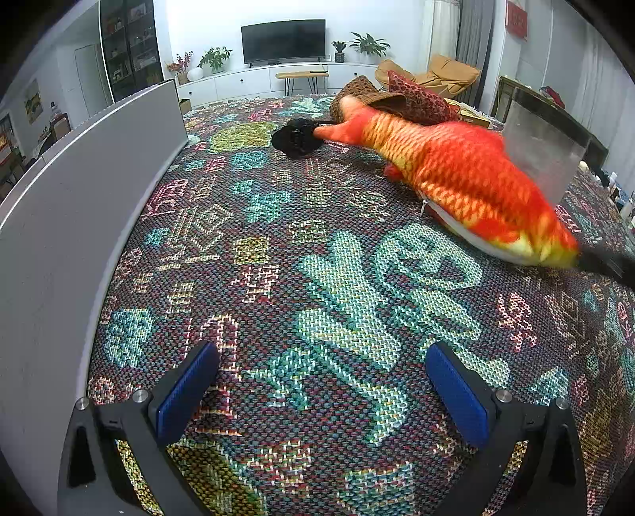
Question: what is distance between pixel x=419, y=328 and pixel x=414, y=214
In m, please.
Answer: 0.090m

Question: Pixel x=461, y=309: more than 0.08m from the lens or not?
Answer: yes

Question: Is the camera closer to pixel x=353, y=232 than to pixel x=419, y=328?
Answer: no

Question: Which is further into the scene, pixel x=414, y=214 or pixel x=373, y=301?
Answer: pixel x=414, y=214

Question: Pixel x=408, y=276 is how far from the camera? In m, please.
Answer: 0.134m

